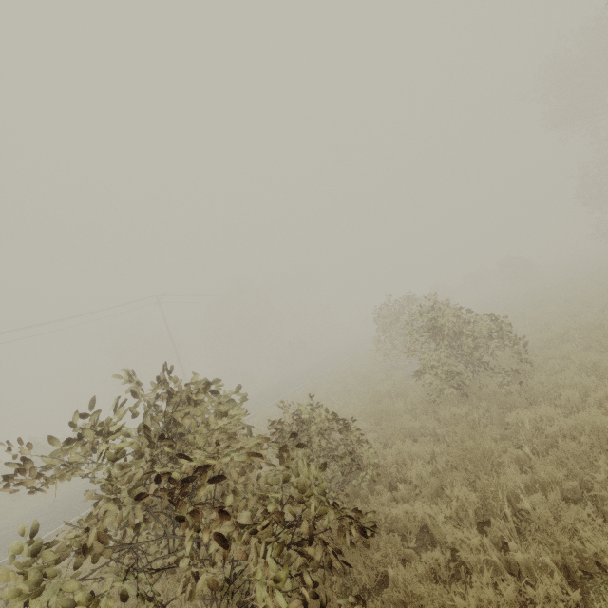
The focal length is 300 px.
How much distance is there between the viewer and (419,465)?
5562 mm

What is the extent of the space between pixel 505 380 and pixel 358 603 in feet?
22.5

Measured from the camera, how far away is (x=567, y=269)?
88.4 ft

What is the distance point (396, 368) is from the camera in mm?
16938

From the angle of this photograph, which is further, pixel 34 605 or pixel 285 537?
pixel 285 537

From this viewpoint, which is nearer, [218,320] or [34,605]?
[34,605]

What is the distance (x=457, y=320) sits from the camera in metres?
8.63

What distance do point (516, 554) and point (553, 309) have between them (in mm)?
14435

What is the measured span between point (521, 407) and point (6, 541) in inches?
676

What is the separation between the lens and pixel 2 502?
749 inches

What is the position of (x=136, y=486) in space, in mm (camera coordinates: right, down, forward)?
(-1902, 2075, 3449)

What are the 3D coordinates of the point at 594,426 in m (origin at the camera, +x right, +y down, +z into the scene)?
(4.54, 1.91, 4.76)

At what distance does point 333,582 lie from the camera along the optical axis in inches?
172

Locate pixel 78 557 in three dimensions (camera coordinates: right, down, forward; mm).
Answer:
(-2150, 2412, 2896)

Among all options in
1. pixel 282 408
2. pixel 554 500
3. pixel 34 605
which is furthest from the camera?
pixel 282 408

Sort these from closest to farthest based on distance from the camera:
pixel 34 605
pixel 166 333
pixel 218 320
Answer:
1. pixel 34 605
2. pixel 218 320
3. pixel 166 333

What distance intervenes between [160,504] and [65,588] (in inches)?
39.3

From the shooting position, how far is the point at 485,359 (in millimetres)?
10914

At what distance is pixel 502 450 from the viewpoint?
18.2 feet

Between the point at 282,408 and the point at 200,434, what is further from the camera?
the point at 282,408
